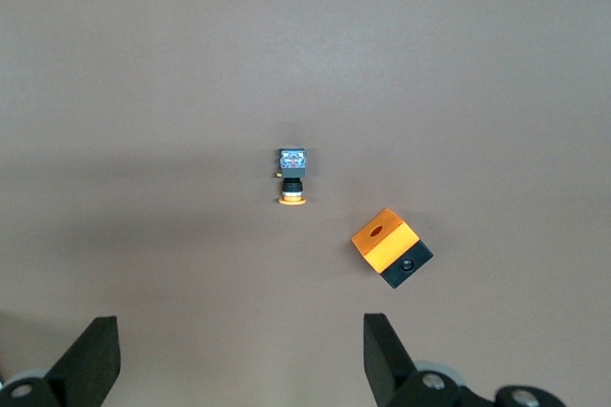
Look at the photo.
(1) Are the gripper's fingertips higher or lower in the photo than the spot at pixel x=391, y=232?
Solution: Lower.
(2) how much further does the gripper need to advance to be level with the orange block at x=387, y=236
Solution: 377 mm.
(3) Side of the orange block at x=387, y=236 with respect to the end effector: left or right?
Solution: Right.
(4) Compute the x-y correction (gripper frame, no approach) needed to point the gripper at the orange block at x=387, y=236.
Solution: Right 170 mm and down 71 mm.
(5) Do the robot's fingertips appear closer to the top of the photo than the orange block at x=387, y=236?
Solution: No.
